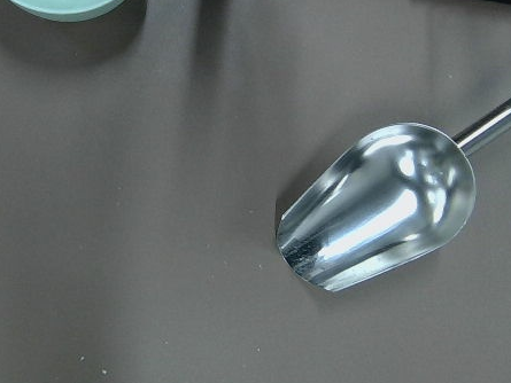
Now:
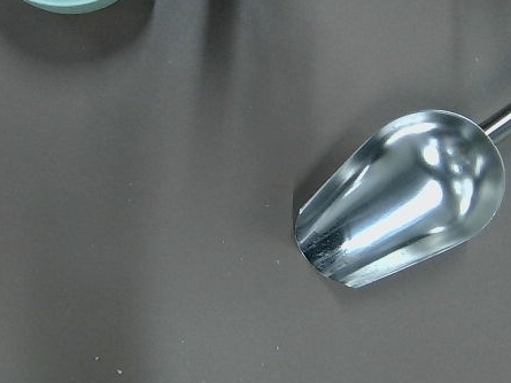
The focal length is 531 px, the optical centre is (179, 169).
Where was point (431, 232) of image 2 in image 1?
[405, 239]
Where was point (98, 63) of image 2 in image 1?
[89, 70]
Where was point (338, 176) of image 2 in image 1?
[318, 184]
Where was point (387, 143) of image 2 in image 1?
[366, 154]
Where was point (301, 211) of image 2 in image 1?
[283, 218]
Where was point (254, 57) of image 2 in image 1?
[240, 69]
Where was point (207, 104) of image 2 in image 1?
[194, 113]
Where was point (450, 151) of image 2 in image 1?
[425, 163]
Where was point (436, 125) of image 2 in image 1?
[412, 137]
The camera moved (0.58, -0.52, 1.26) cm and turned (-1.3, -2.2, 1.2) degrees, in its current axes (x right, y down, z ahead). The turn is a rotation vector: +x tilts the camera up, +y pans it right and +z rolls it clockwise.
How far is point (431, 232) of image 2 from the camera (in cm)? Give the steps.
Match in image 1: (405, 239)
Lens distortion: small
With the camera's turn undone = (405, 239) rotated by (1.3, 2.2, -1.2) degrees = (430, 223)
Disparity in y = 223 - 232 = -9 px, too small to triangulate
Depth by eye: about 38.1 cm
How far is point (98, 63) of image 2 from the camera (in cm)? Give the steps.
Match in image 1: (89, 70)
Lens distortion: small
With the camera's turn undone = (89, 70) rotated by (1.3, 2.2, -1.2) degrees = (107, 60)
Disparity in x = 107 - 98 = 9 px, too small to triangulate
Depth by eye: about 41.8 cm
